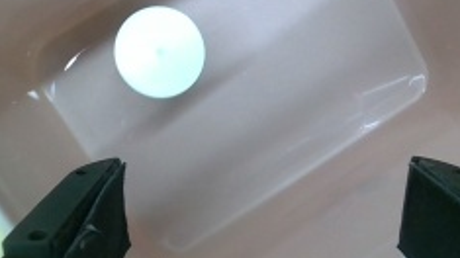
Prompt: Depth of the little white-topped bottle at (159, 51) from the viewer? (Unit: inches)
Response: Roughly 7.4 in

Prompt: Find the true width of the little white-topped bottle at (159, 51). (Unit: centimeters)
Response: Roughly 3.9 cm

